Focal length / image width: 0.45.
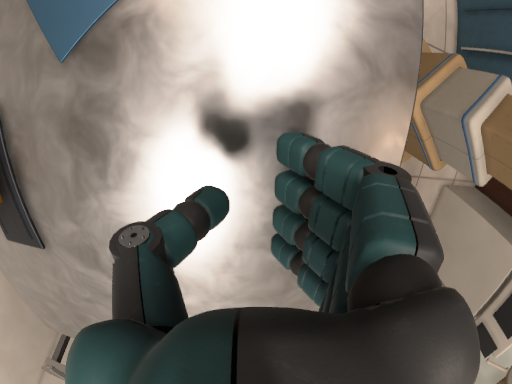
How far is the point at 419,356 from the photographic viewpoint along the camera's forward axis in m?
0.024

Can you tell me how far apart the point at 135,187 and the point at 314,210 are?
0.626 ft

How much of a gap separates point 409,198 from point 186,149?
0.623ft

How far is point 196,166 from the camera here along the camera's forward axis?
21.9cm

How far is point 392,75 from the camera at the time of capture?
0.180m

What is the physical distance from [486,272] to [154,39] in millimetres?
1663

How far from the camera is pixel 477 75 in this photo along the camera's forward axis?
0.392 metres

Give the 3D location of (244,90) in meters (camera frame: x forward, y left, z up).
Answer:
(0.187, 0.010, 0.088)

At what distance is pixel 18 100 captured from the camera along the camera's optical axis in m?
0.158

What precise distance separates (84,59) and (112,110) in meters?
0.065

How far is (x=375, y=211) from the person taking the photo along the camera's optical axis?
0.213ft

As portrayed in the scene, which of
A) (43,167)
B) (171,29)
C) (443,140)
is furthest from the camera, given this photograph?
(443,140)

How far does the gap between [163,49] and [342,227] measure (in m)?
0.196

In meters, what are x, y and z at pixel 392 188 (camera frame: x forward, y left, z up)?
(0.075, -0.051, 0.001)

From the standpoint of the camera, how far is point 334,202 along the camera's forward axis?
0.123 m

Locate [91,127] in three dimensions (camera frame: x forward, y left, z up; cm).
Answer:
(19.0, 17.0, 6.7)

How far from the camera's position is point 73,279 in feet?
1.004

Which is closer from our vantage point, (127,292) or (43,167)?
(127,292)

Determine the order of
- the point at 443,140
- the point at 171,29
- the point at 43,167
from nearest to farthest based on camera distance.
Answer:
1. the point at 171,29
2. the point at 43,167
3. the point at 443,140

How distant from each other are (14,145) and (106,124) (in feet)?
0.578

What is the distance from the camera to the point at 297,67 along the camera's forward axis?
0.178 meters

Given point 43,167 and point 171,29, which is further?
point 43,167

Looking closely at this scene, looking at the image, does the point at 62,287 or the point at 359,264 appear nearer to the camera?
the point at 359,264
